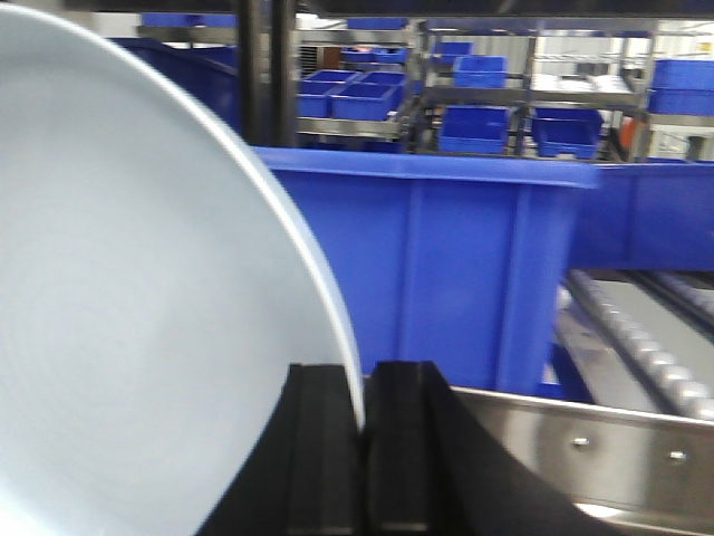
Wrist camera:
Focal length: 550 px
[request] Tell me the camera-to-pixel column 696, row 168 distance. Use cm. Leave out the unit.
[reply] 84.3
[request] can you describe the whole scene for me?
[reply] a smooth, rounded white object fills much of the left side, right by the black gripper at the bottom. behind it is a large blue bin on a metal frame, with a roller track off to the right. farther back, more blue bins sit on metal shelving.
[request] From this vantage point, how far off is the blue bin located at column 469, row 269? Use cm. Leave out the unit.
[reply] 33.5
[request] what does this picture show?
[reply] a big round white object, maybe a plate, is up close at the left in front of a black gripper, with blue bins on metal racks behind it.
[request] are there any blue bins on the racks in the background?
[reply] yes, there are several blue bins on the racks.
